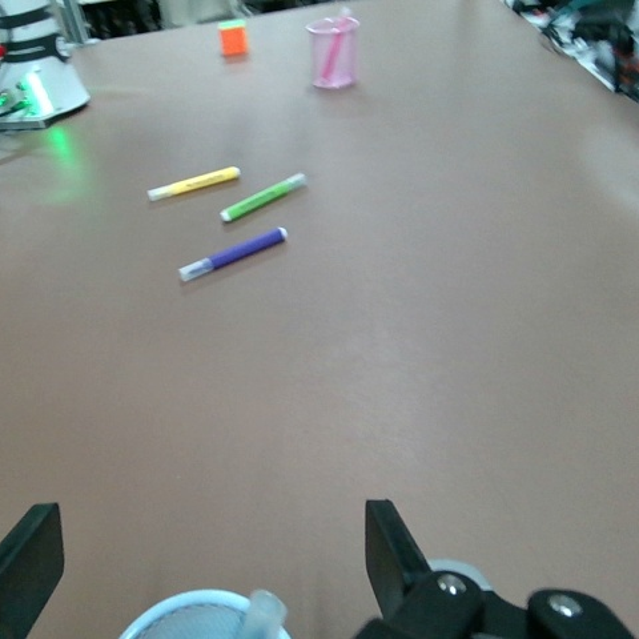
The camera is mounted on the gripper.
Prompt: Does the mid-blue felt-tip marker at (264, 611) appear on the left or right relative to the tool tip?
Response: Right

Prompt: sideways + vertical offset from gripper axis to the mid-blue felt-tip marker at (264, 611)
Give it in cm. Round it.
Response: Right by 2 cm, down by 7 cm

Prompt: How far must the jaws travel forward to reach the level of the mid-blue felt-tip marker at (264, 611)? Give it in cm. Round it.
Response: About 4 cm

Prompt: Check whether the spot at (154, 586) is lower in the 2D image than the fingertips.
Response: Yes

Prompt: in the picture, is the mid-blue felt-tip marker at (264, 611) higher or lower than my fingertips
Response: Lower

